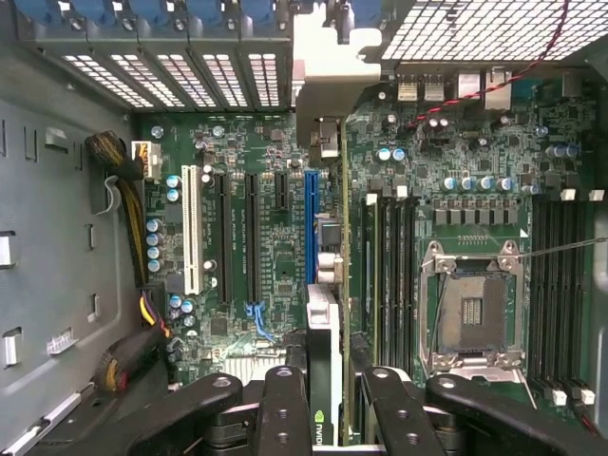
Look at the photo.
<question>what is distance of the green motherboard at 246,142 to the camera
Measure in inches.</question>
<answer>about 10.2 in</answer>
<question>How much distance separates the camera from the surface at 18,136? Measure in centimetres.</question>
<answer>about 14.9 cm</answer>
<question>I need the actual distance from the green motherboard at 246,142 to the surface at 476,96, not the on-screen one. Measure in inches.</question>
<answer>about 6.0 in</answer>
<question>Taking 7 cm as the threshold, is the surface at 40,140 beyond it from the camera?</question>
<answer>yes</answer>
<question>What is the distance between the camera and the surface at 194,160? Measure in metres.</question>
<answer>about 0.257 m</answer>
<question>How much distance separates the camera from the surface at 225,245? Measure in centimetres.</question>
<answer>about 25.9 cm</answer>
